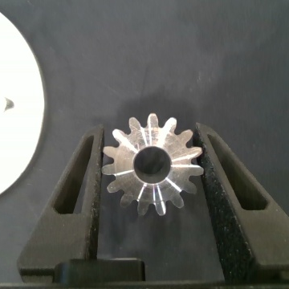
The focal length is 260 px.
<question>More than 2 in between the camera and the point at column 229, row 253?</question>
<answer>Yes</answer>
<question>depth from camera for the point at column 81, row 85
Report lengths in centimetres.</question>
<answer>15.7</answer>
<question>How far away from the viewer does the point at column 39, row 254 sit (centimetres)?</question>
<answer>6.3</answer>
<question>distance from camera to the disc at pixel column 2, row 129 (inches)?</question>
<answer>6.0</answer>
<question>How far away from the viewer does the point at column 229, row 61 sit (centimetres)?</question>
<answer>15.4</answer>
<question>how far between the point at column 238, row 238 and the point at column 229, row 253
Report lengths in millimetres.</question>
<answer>10</answer>
